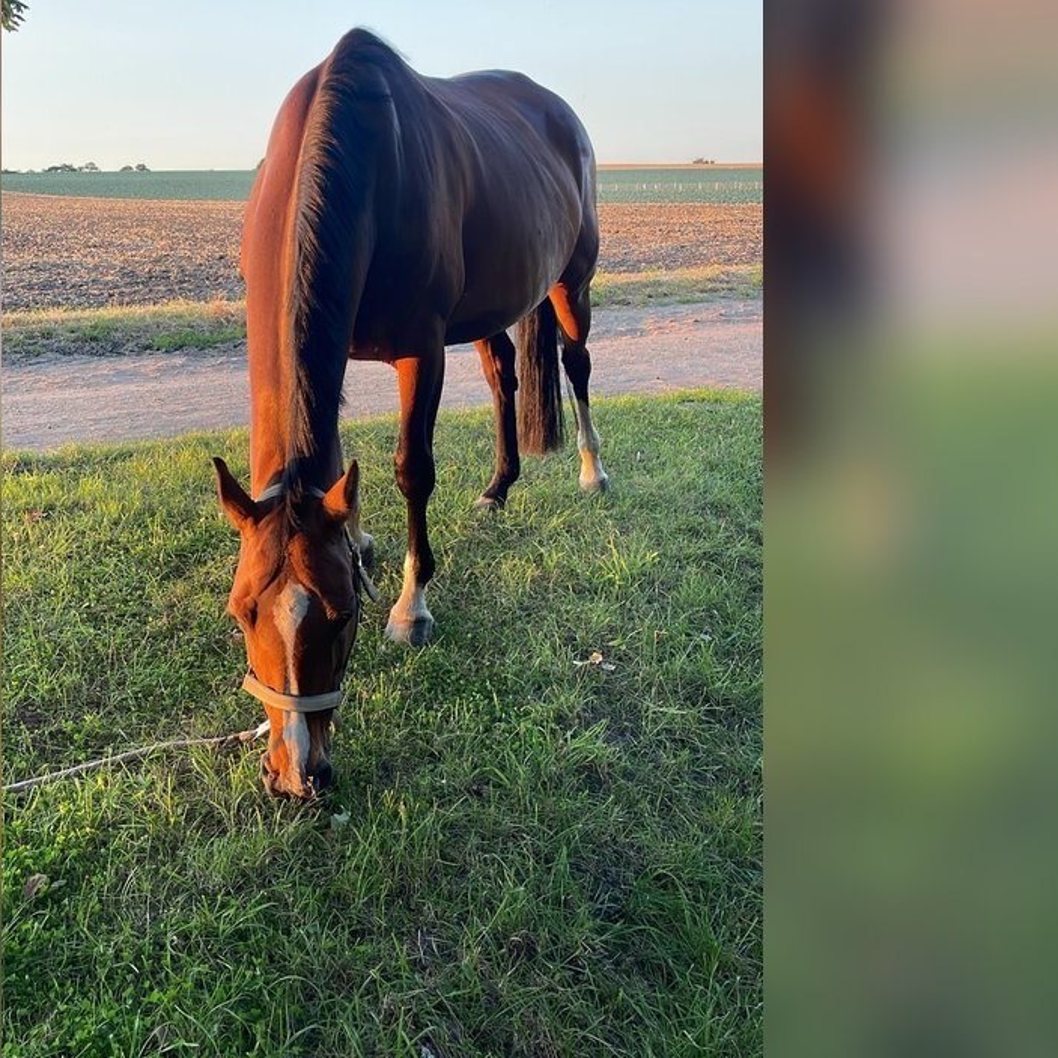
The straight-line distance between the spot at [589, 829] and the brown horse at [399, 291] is 1.3 meters.
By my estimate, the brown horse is 2.5 meters from the camera.
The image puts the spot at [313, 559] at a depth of 2.0 meters.
